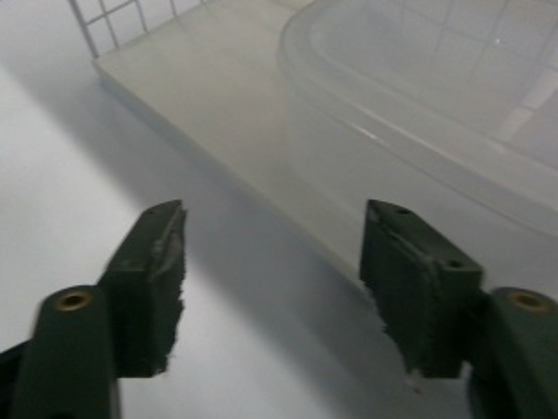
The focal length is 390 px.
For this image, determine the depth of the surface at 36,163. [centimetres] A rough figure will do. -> 21 cm
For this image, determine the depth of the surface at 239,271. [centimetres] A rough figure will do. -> 17 cm
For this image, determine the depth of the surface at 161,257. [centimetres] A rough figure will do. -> 8 cm
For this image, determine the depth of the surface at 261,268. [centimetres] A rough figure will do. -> 17 cm
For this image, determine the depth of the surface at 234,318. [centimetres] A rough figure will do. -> 16 cm
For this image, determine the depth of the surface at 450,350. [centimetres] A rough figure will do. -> 8 cm
